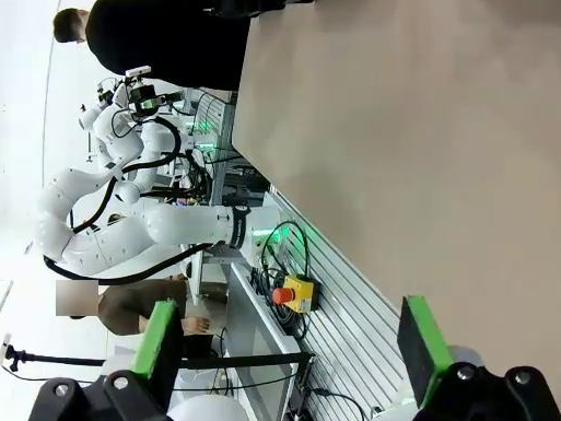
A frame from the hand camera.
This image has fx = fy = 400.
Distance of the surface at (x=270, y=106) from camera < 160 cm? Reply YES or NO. YES.
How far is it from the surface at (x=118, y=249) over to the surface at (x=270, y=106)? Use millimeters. Roughly 552 mm.
